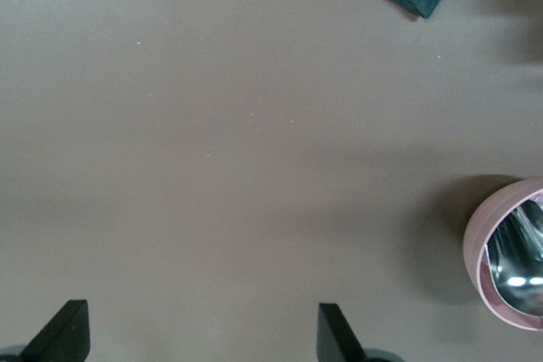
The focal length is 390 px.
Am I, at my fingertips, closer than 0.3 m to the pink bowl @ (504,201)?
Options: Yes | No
No
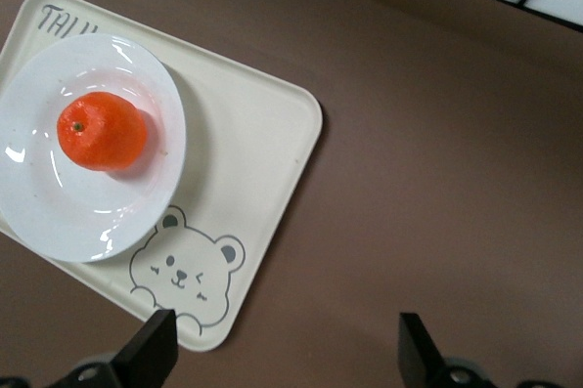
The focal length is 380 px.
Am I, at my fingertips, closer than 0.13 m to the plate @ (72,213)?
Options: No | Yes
No
